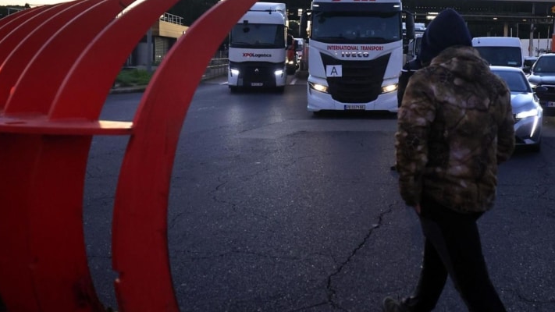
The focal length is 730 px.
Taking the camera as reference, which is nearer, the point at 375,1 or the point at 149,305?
the point at 149,305

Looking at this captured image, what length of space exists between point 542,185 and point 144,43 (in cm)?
4464

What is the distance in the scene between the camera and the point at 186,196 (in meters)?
8.36

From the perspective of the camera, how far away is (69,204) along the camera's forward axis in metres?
2.63

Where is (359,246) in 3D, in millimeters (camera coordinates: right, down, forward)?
(693, 761, 6187)

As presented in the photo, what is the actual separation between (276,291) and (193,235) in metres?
1.68

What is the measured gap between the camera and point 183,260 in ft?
18.9

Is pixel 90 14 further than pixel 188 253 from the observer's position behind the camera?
No

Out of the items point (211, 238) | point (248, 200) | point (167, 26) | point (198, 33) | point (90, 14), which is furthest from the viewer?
point (167, 26)

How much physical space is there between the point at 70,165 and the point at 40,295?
47cm

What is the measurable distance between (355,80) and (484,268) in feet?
47.1

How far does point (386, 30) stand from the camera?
58.3ft

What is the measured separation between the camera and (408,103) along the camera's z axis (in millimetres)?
3278

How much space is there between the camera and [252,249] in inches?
240

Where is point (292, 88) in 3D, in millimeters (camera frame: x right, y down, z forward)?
(680, -3061, 33273)

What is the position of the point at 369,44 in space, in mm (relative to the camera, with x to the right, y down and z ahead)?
(2192, -2649, 17321)

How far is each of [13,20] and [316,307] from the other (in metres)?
2.48

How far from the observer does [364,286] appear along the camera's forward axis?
16.9ft

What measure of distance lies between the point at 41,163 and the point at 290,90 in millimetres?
29529

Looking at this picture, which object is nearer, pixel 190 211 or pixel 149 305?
pixel 149 305

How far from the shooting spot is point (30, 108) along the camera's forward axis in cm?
273

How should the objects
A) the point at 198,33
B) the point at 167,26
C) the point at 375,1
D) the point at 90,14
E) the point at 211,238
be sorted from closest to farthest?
1. the point at 198,33
2. the point at 90,14
3. the point at 211,238
4. the point at 375,1
5. the point at 167,26

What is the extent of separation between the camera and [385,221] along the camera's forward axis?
706cm
